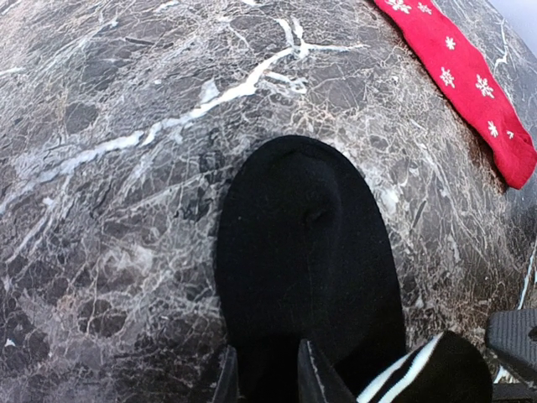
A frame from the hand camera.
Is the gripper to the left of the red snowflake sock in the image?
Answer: Yes
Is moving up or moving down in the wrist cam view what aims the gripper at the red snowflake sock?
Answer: Up
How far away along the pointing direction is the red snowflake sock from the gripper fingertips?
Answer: 4.8 inches
